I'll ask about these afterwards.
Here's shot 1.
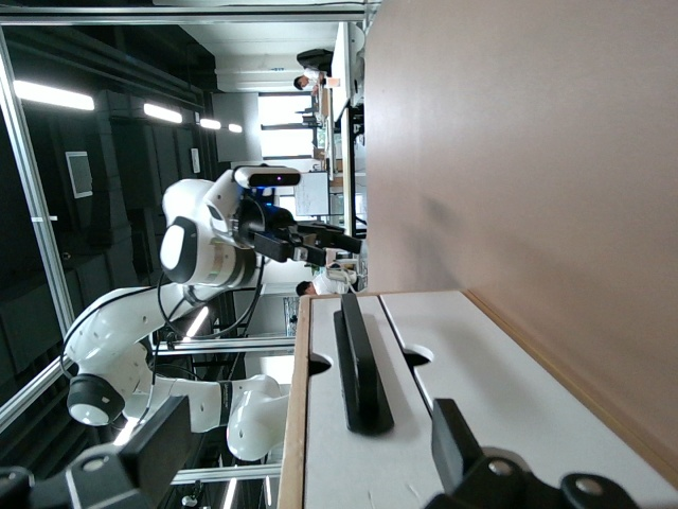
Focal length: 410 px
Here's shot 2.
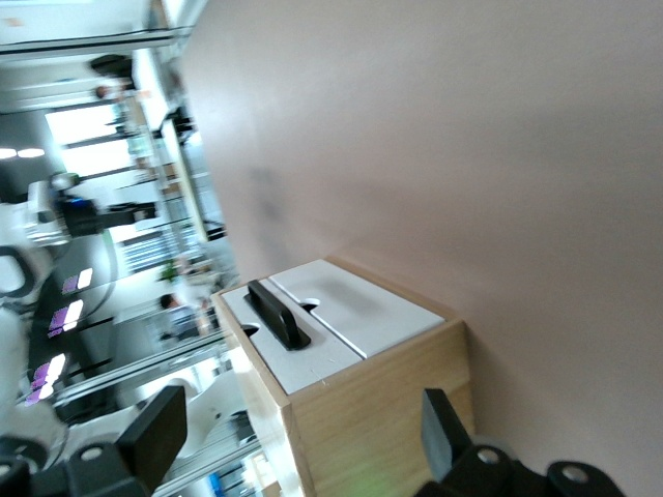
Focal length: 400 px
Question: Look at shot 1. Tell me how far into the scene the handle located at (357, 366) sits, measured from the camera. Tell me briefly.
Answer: Estimated at 25.9 cm.

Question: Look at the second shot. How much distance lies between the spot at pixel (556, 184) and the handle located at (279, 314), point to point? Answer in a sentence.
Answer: They're about 29.0 cm apart.

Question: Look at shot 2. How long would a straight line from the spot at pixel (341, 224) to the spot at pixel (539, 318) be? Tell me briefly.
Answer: 34.3 cm or so.

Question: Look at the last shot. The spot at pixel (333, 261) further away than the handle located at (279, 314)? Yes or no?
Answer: Yes.

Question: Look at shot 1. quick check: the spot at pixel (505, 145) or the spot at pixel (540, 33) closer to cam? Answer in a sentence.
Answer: That would be the spot at pixel (540, 33).

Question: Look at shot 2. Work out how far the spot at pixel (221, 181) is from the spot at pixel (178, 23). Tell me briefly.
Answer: Around 50.3 cm.

